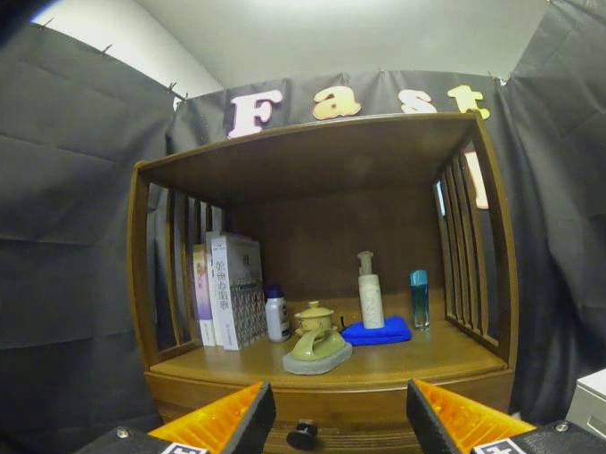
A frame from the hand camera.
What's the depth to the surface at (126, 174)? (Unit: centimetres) about 104.6 centimetres
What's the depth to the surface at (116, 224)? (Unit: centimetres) about 97.0 centimetres
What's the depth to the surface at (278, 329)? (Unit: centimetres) about 61.1 centimetres
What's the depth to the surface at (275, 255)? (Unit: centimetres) about 79.3 centimetres
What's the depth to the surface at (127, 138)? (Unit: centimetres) about 105.7 centimetres
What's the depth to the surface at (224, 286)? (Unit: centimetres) about 58.9 centimetres
